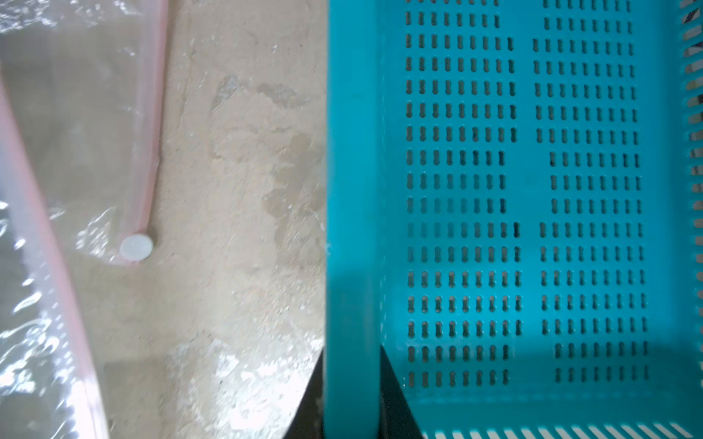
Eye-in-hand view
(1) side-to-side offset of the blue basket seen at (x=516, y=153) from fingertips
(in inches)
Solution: 3.9 inches to the right.
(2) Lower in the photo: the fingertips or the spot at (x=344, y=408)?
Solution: The spot at (x=344, y=408).
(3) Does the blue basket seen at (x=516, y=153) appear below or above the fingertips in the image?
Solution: Above.
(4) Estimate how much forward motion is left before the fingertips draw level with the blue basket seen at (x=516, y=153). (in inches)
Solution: 3.5 inches.
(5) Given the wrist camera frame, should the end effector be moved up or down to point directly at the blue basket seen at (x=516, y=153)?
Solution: Up.
